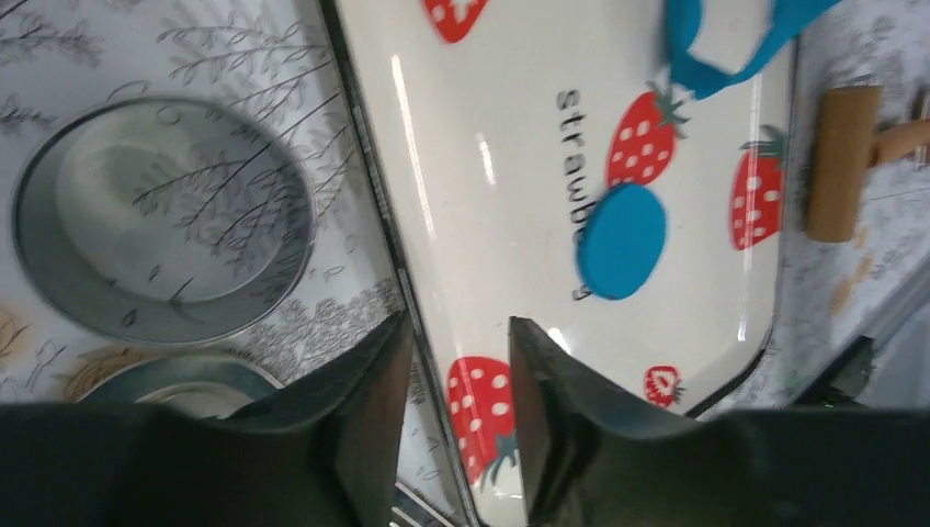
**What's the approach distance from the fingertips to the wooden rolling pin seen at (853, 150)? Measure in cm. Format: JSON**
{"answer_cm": 18.4}

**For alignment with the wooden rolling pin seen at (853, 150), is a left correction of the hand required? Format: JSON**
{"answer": false}

